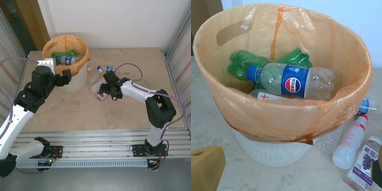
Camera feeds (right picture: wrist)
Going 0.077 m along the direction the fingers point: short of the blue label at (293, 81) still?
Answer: yep
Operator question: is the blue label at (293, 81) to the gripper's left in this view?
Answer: yep
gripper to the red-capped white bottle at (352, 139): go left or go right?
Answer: Going by the photo, right.
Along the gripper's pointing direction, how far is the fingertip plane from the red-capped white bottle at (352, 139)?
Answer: Roughly 10.1 in.
